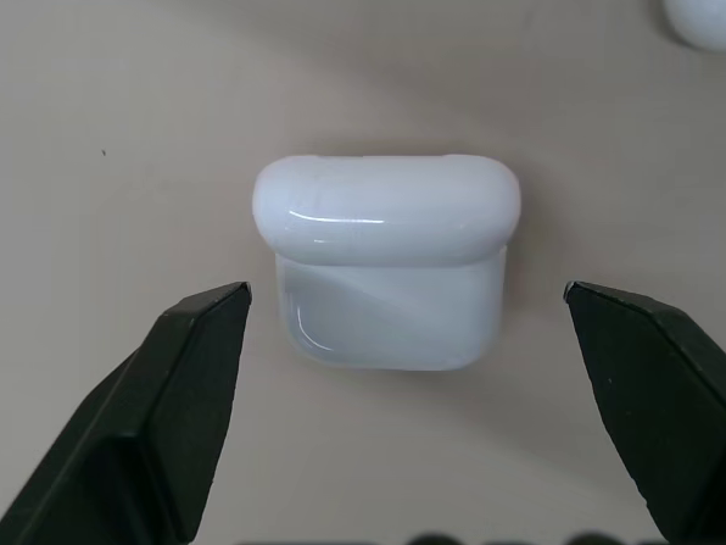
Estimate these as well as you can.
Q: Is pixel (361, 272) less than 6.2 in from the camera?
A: yep
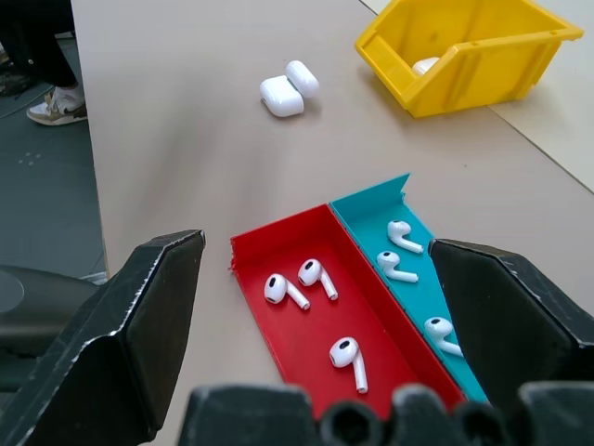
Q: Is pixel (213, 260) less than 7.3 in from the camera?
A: nope
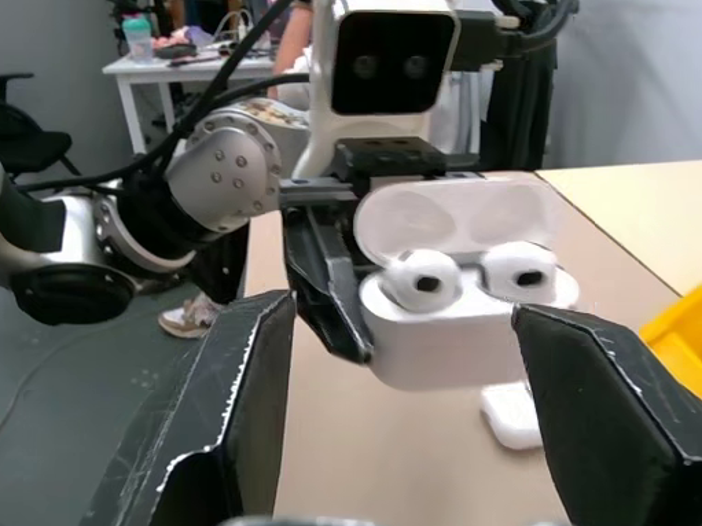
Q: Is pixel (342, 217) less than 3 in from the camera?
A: nope
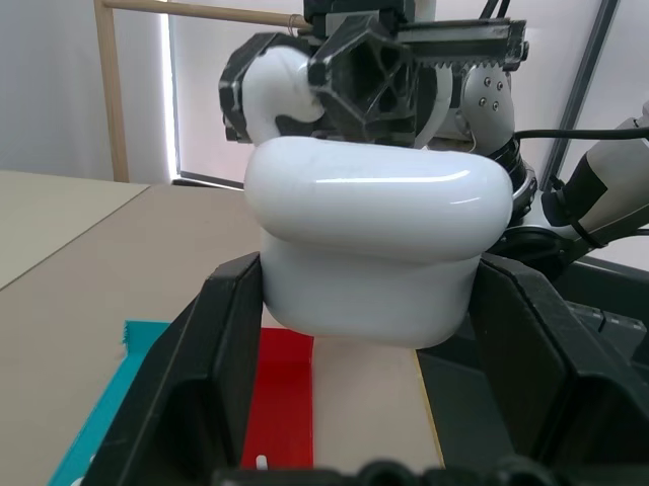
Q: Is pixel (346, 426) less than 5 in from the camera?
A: nope
